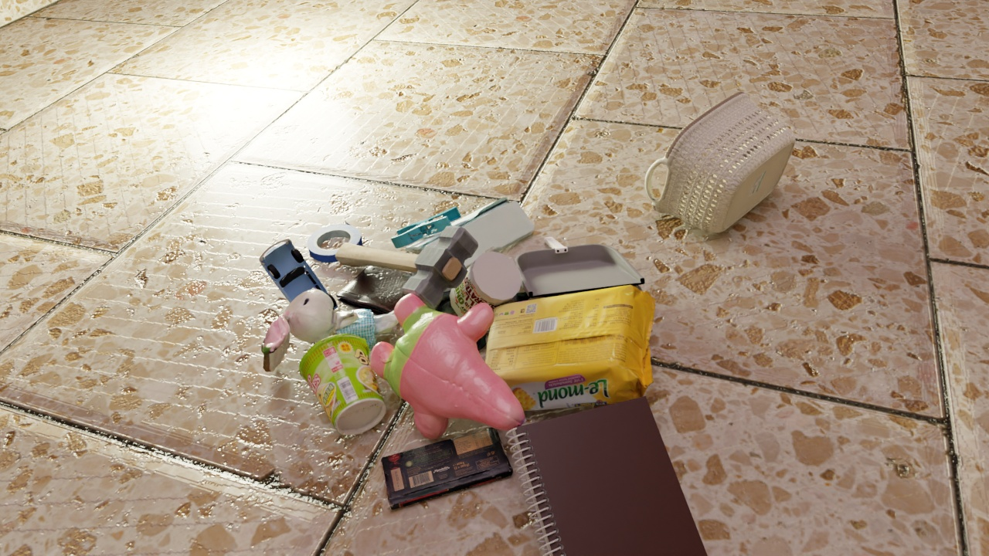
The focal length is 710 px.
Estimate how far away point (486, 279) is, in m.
1.00
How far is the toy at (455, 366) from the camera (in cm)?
89.1
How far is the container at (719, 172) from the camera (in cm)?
119.7
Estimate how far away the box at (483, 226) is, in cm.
121.7
